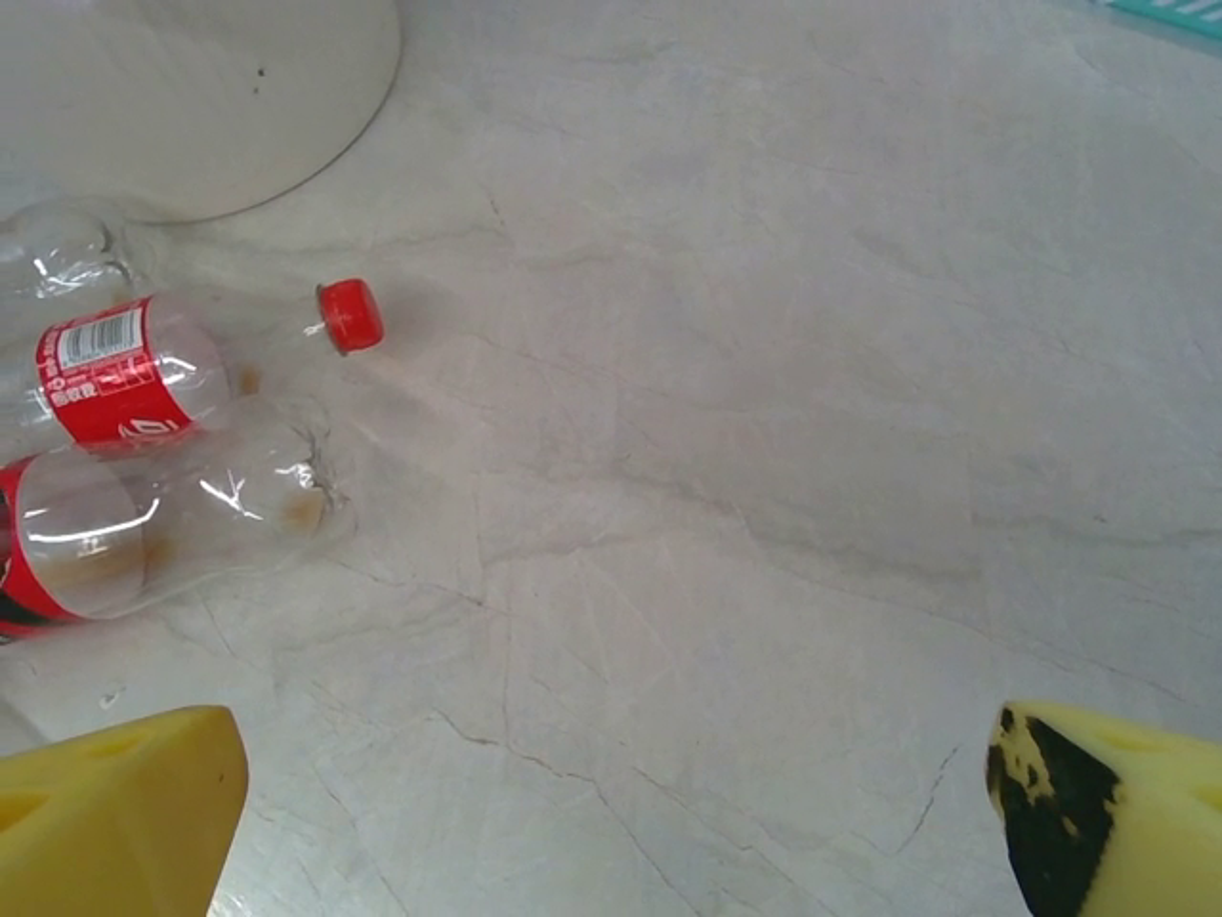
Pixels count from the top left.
Name the side of the red label seen at <107, 396> where the red cap seen at <350, 306> is, right or left.
A: left
B: right
Answer: B
If the red cap seen at <350, 306> shifted slightly left in the frame, would the horizontal distance between the red cap seen at <350, 306> and the red label seen at <107, 396> shrink?
A: yes
B: no
Answer: A
